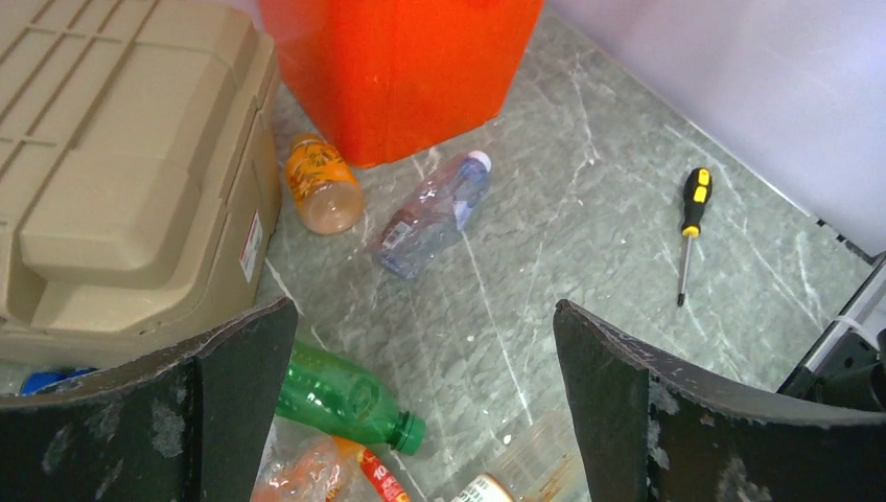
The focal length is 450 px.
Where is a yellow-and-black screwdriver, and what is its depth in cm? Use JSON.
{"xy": [699, 182], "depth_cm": 55.2}
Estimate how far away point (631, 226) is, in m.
0.536
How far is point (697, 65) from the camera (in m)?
0.666
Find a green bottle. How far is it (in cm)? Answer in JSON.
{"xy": [336, 397], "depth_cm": 33.6}
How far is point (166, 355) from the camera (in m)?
0.095
